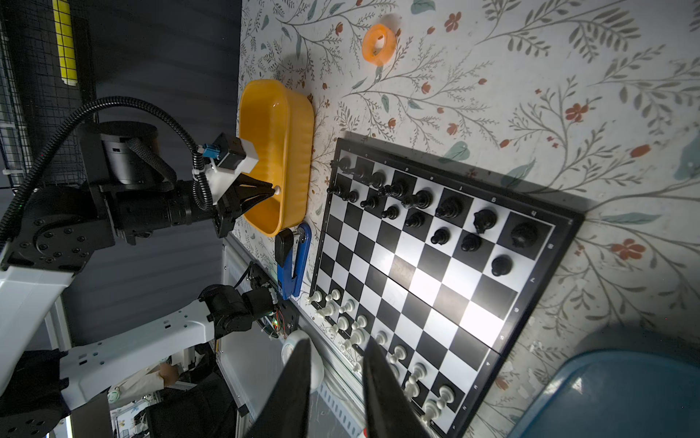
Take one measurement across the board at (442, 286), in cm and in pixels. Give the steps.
True size ≈ 27.6 cm
Opposite edges: (323, 220), (520, 330)
Size in pixels = sqrt((520 - 323)^2 + (330 - 220)^2) = 226 px
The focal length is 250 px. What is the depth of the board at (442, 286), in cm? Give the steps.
Distance = focal length * true size / size in pixels = 250 * 27.6 / 226 = 30.5 cm
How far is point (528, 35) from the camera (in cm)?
21.3
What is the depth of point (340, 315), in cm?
40.2
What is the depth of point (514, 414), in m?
0.252
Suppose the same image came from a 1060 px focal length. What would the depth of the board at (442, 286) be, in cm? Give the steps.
Distance = focal length * true size / size in pixels = 1060 * 27.6 / 226 = 129.5 cm
